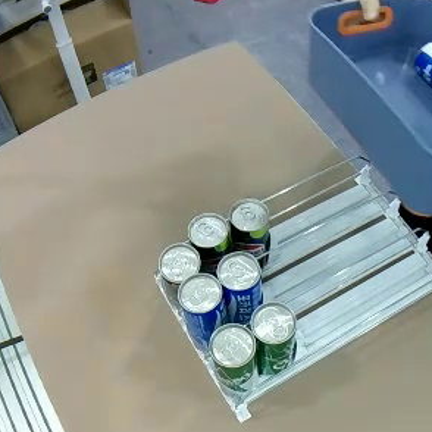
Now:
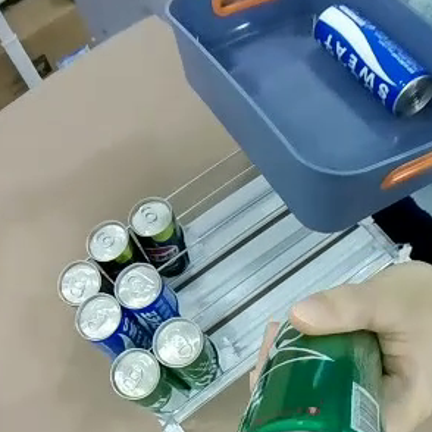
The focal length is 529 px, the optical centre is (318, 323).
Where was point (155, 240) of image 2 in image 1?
[250, 235]
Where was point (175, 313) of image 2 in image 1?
[261, 303]
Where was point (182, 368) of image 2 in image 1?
[273, 346]
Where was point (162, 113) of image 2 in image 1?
[242, 131]
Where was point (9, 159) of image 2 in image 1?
[90, 149]
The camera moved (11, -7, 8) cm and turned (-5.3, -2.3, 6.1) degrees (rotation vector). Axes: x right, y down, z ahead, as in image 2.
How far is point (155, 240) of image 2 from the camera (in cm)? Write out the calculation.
Same point in image 1: (250, 235)
Lens distortion: too large to triangulate
Estimated depth ≈ 57.3 cm
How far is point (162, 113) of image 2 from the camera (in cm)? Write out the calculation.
Same point in image 1: (242, 131)
Lens distortion: too large to triangulate
Estimated depth ≈ 76.7 cm
